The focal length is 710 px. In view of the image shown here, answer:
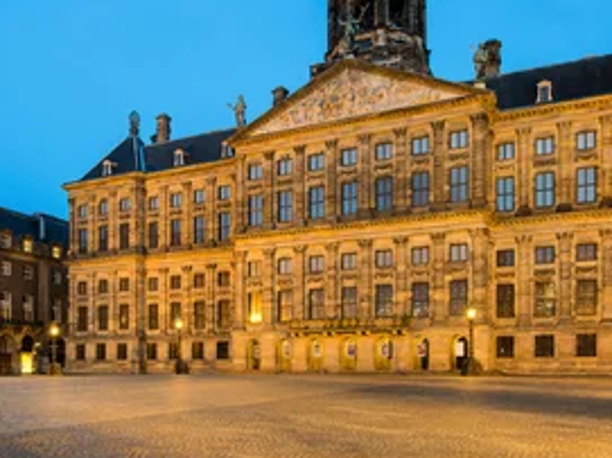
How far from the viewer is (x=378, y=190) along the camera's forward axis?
57453 millimetres

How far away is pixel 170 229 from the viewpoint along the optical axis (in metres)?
68.9

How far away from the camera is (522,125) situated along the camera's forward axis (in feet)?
179

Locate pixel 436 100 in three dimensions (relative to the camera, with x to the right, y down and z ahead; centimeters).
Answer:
(987, -980, 5453)

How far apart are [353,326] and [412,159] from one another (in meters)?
13.8

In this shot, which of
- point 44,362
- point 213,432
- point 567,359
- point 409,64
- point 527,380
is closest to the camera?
point 213,432

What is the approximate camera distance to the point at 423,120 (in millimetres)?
55444

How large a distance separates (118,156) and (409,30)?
3234cm

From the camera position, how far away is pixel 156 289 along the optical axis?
68.6 m

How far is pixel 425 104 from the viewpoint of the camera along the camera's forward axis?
54792mm

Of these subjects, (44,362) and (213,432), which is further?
(44,362)

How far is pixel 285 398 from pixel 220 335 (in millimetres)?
39719

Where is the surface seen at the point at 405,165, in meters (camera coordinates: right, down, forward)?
(7.71, -4.97, 56.08)

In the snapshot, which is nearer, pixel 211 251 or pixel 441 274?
pixel 441 274

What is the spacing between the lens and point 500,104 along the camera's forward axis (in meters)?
56.5

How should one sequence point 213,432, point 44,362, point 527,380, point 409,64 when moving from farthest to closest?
point 44,362 > point 409,64 > point 527,380 > point 213,432

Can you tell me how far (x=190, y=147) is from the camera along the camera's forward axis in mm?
71903

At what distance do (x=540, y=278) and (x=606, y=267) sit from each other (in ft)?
14.5

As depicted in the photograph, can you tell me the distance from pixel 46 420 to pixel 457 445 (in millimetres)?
10101

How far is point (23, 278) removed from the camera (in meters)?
76.8

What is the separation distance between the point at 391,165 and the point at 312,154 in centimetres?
709

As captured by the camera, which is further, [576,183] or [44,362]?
[44,362]

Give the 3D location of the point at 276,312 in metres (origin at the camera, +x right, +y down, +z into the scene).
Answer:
(-2.55, 7.04, 59.64)
